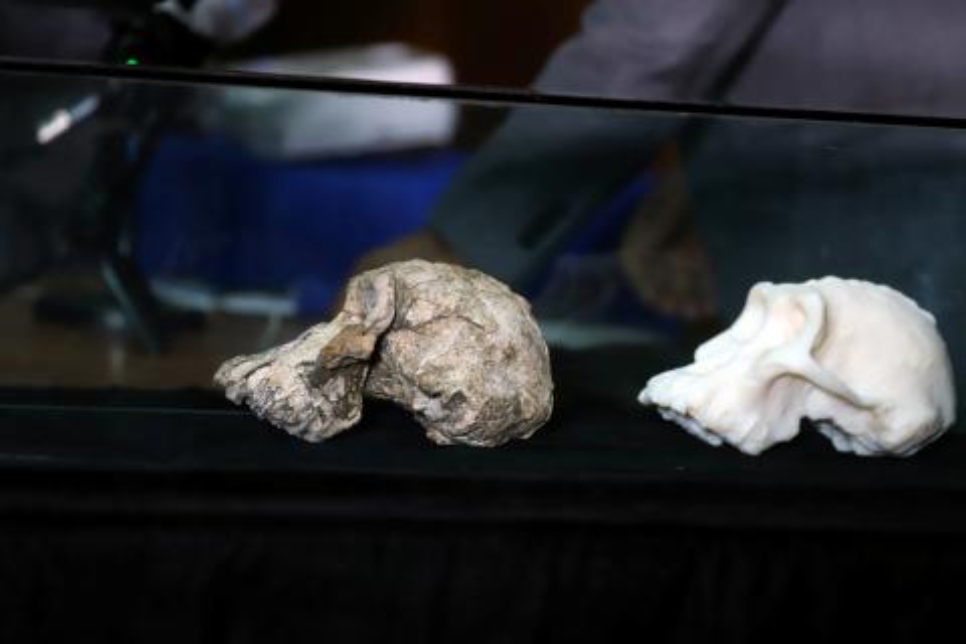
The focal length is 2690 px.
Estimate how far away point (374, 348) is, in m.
1.480
